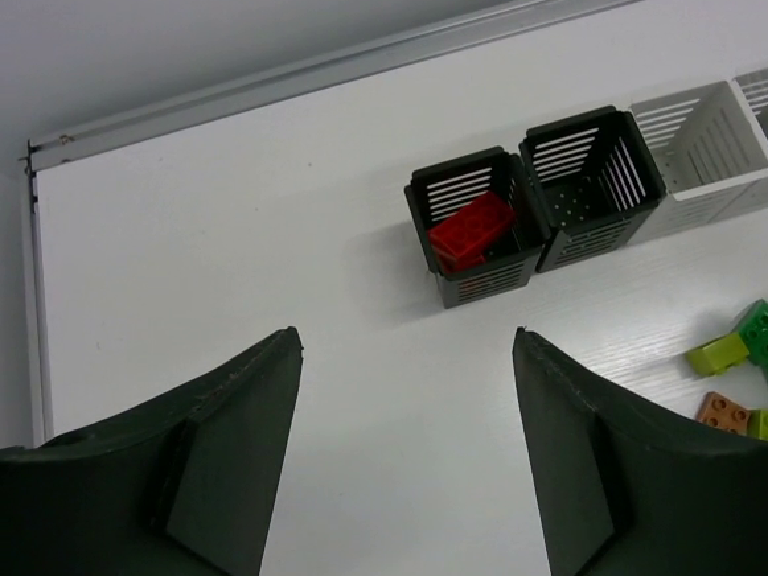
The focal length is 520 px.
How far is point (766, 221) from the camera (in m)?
0.453
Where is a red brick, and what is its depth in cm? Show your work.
Location: (472, 227)
Edges: (460, 209), (486, 247)
Apparent span = sqrt((486 - 460)^2 + (247 - 209)^2) = 46 px
Physical span ≈ 3.7 cm
Depth = focal length * physical span / apparent span = 520 * 3.7 / 46 = 41.8 cm
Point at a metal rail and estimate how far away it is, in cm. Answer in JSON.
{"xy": [397, 45], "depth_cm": 53.4}
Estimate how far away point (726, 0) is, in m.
0.520
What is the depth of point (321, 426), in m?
0.428
